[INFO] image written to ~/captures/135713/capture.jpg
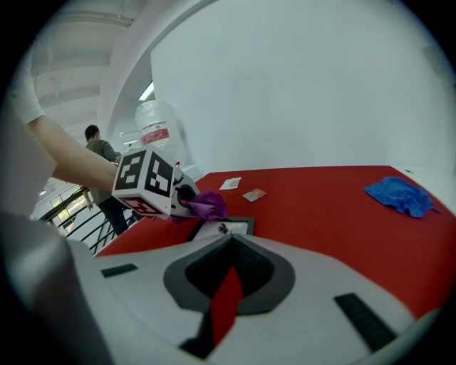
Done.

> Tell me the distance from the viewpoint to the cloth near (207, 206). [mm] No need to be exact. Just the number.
228
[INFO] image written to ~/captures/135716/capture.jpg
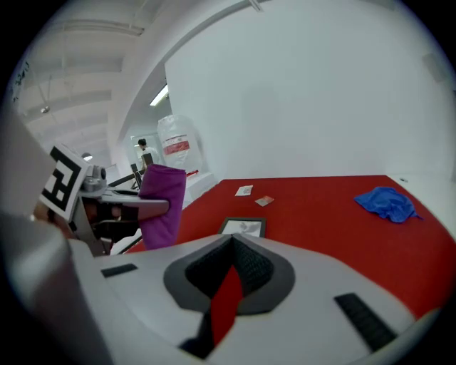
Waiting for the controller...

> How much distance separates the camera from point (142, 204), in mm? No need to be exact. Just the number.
117
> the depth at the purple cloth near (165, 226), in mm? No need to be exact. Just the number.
153
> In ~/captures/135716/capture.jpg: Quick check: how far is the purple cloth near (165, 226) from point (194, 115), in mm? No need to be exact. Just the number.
919
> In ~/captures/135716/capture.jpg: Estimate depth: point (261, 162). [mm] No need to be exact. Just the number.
696
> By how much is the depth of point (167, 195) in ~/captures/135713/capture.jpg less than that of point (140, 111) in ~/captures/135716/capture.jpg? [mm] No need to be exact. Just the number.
2601
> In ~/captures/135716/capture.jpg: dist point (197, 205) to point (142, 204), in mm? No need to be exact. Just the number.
481
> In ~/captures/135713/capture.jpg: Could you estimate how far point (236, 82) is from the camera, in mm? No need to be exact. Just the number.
463
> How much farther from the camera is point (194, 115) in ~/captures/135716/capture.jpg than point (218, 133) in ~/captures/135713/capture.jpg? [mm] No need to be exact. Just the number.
160
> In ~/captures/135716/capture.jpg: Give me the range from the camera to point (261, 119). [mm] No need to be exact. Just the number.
591
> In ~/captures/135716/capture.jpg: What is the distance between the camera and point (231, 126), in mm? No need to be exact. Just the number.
696
